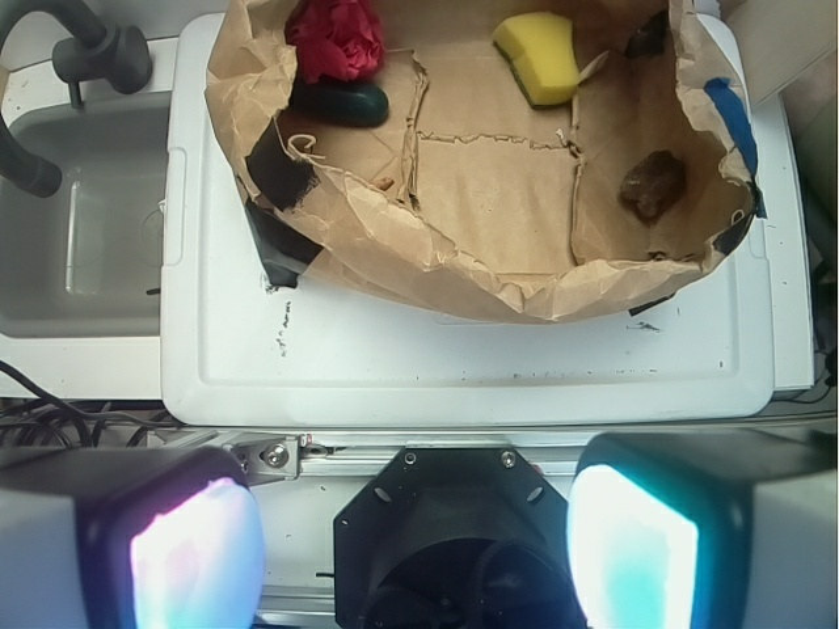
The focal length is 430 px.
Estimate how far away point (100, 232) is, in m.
0.38
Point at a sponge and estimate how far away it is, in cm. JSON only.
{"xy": [538, 55], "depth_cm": 25.8}
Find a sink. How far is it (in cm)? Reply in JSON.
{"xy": [80, 224], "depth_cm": 38.2}
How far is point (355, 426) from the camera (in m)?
0.27
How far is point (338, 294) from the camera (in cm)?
27.9
